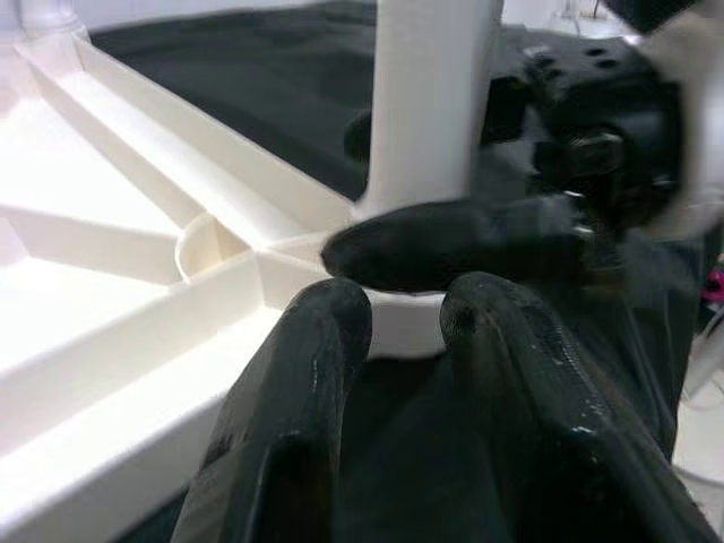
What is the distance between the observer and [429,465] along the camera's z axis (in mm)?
145

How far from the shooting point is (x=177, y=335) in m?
0.156

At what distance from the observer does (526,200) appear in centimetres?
11.6

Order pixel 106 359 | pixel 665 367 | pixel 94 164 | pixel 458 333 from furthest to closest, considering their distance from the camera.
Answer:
pixel 94 164
pixel 665 367
pixel 106 359
pixel 458 333

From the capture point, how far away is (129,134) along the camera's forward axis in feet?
0.940

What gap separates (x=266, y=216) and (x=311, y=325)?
15.1cm

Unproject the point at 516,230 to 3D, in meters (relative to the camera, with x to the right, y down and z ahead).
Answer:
(0.037, -0.009, 0.111)

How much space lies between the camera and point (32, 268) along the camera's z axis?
0.671 ft

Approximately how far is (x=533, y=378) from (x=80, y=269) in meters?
0.208

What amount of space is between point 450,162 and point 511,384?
0.257 feet

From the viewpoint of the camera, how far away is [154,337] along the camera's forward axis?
5.94 inches

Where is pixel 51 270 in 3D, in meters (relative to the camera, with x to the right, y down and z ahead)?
(-0.140, 0.002, 0.203)

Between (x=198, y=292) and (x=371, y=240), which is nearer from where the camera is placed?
(x=371, y=240)

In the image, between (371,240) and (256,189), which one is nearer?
(371,240)

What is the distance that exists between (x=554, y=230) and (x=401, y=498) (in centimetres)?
9.0

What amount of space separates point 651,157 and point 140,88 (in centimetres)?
31.3

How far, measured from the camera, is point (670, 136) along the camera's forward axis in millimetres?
120

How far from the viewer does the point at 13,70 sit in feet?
1.202

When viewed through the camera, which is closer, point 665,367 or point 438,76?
point 438,76

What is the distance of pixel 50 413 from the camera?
136 millimetres

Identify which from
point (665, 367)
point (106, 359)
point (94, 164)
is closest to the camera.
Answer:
point (106, 359)

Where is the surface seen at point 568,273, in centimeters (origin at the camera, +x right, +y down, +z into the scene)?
(5.3, 0.2, 11.9)

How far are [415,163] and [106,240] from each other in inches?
5.67
